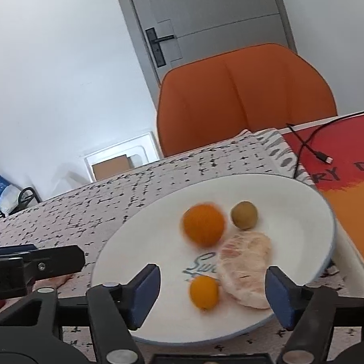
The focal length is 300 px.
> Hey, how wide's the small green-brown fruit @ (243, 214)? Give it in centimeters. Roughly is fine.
3 cm or so.
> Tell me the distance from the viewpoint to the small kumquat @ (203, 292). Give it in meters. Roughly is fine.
Around 0.21 m.
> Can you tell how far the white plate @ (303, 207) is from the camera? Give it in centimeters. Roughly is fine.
Somewhere near 25 cm.
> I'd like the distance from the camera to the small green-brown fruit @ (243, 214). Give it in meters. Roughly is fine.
About 0.28 m from the camera.
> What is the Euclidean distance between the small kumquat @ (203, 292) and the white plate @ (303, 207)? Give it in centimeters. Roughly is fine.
That's roughly 11 cm.
